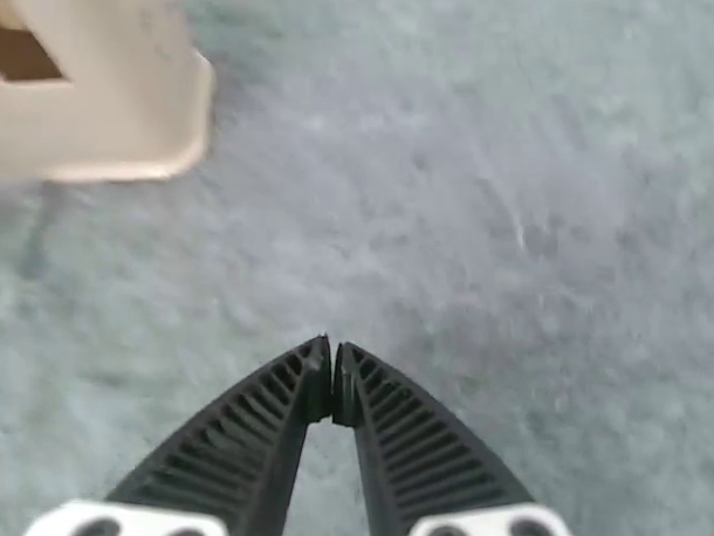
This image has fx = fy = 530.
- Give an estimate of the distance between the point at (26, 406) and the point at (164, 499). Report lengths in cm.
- About 14.1 centimetres, straight-line.
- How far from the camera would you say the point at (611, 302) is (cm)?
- That's 19.0 centimetres.
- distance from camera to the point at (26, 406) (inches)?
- The depth is 7.4 inches.
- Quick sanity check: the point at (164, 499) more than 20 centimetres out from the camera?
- nope
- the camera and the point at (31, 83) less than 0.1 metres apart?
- nope
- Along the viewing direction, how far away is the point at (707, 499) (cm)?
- I'd say 16.3 centimetres.
